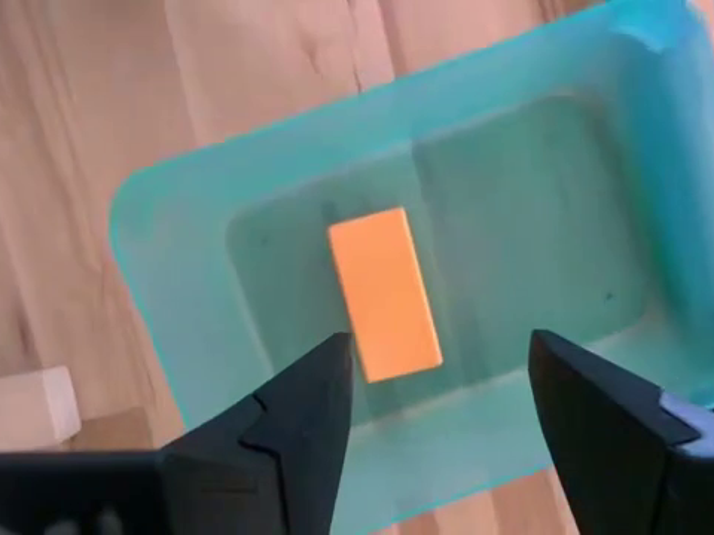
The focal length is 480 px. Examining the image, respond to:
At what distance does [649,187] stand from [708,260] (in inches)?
1.54

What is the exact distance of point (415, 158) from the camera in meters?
0.204

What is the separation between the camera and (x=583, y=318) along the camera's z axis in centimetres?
20.2

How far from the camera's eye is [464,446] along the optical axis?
21.2 cm

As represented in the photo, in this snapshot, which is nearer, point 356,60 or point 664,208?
point 664,208

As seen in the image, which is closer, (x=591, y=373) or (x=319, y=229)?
(x=591, y=373)

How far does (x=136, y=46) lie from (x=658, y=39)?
7.93 inches

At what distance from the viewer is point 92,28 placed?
8.33 inches

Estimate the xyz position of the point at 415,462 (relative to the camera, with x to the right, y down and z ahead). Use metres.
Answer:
(0.027, 0.088, 0.215)

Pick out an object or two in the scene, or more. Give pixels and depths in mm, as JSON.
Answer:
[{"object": "orange bar block", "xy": [384, 292], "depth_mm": 177}]

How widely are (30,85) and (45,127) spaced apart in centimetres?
1.8

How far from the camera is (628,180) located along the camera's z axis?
19.6 centimetres

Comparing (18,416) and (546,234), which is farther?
(18,416)

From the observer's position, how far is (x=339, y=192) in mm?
208

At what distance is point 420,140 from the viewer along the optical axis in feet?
0.668

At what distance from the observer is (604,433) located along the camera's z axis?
70mm

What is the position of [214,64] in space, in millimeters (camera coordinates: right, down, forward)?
(-60, -86, 209)

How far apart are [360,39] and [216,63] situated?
0.062 metres
